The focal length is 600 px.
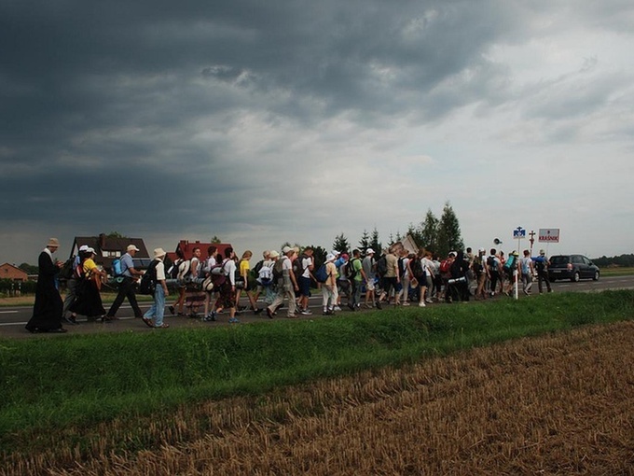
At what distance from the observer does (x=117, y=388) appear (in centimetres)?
1015

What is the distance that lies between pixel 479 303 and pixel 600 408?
13.6 metres

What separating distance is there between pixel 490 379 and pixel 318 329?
5.12 m

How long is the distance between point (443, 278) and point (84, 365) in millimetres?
15546

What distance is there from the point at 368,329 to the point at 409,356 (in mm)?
2986

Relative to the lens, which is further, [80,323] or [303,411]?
[80,323]

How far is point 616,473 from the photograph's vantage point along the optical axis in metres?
5.32

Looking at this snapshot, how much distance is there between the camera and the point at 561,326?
17.2m

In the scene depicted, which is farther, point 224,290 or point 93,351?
point 224,290

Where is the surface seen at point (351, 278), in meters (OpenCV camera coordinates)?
(1.13, 1.32, 19.46)

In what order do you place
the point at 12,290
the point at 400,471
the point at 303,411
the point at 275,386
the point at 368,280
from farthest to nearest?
1. the point at 12,290
2. the point at 368,280
3. the point at 275,386
4. the point at 303,411
5. the point at 400,471

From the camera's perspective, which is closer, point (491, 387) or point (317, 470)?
point (317, 470)

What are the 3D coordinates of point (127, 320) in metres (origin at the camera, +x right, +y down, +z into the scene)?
(-4.97, 2.17, 15.82)

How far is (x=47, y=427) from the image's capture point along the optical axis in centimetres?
760

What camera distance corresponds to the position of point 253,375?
11071 millimetres

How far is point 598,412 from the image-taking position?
286 inches

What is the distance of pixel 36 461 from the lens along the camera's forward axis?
630 centimetres

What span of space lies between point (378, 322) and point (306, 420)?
828 cm

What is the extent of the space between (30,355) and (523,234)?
22848 millimetres

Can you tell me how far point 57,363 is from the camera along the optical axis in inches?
404

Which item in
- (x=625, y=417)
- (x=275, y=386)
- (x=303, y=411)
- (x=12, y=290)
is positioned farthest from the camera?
(x=12, y=290)

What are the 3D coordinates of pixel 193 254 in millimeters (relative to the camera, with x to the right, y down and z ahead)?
(-3461, 460, 16891)

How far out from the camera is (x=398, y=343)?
14.9 meters
